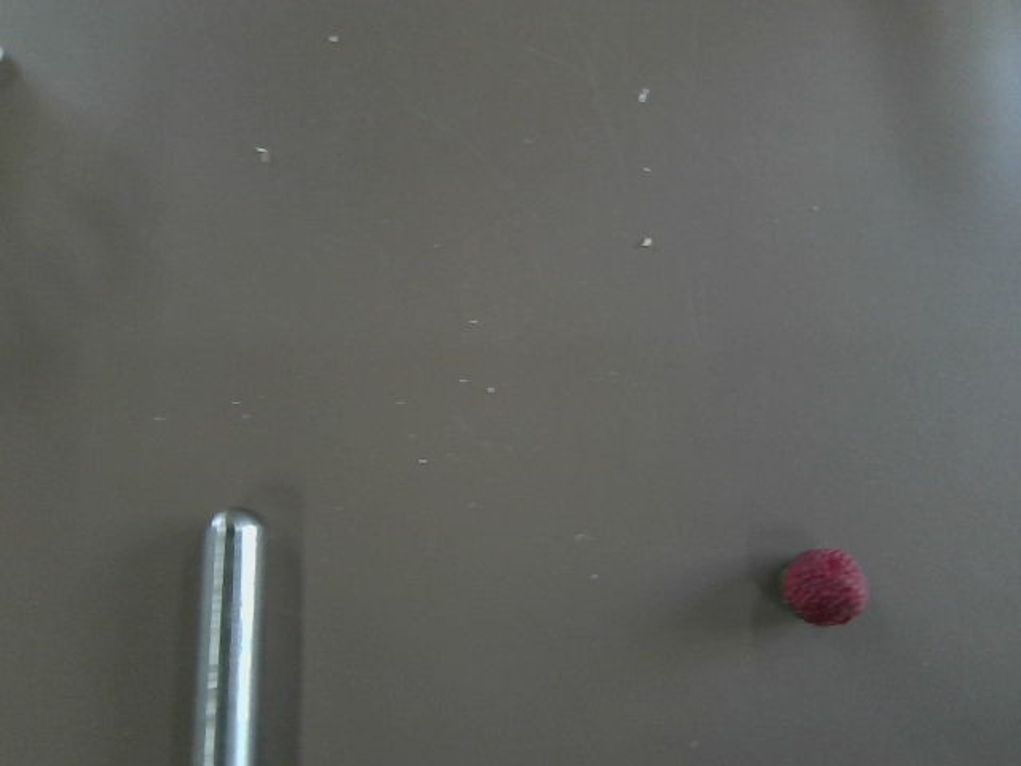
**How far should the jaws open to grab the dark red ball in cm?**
About 3.2 cm.

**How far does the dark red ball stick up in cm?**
About 2.4 cm.

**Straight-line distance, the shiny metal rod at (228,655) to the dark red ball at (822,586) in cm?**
About 23.1 cm.

